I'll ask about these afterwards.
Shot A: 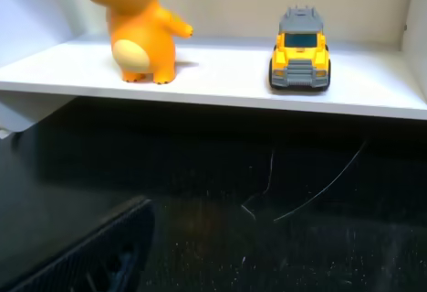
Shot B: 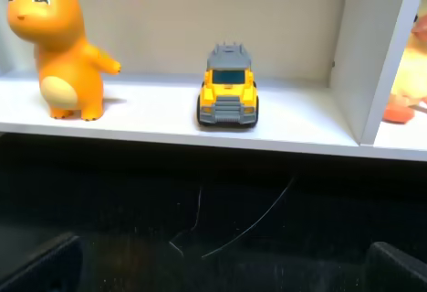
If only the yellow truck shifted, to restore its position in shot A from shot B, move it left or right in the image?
right
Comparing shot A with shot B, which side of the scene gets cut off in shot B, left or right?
left
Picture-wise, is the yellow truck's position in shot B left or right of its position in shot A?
left
